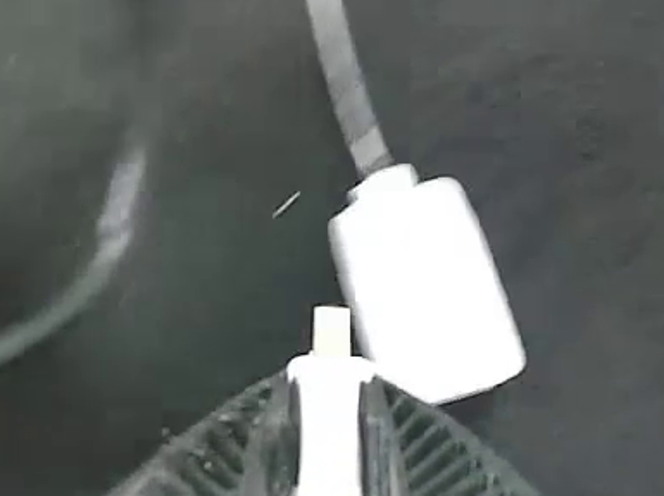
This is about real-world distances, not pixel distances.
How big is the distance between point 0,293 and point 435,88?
117mm

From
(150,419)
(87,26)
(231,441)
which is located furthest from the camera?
(87,26)

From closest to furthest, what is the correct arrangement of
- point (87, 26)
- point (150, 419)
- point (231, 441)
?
point (231, 441)
point (150, 419)
point (87, 26)

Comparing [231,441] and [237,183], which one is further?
[237,183]

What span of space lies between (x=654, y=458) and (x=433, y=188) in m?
0.083

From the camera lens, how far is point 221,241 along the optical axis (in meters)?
0.193

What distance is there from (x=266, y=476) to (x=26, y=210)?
4.58 inches

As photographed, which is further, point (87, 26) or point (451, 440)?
point (87, 26)

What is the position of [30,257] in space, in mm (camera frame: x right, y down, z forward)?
(-72, 2, 192)

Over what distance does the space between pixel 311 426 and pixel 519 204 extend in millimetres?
96

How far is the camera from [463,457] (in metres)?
0.105

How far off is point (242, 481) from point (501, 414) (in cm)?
9.8

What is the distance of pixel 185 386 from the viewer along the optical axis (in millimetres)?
185

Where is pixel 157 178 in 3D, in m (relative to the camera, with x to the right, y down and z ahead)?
(-0.043, -0.017, 0.197)

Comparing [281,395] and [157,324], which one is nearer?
[281,395]

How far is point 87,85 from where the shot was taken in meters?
0.202

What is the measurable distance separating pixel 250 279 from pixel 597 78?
0.337 feet

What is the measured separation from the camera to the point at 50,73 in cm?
20.3

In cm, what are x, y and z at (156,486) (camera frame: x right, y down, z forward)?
(-2.2, 3.0, 9.8)

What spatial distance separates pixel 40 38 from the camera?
8.06 inches

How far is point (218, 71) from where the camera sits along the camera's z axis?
0.666 ft

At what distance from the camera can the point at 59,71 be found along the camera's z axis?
0.203m

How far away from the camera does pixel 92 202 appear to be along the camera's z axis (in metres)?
0.195
